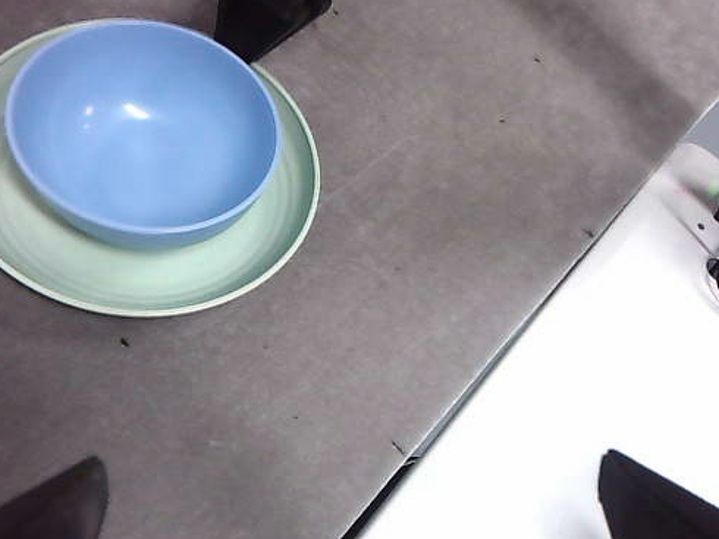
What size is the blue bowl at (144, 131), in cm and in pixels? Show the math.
Actual span ≈ 13.9 cm
Edge pixels: (8, 134), (279, 134)
Span in the image = 279 − 8 = 271 px
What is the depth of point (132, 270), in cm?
36.8
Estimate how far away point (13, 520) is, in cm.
9.6
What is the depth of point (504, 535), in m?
0.362
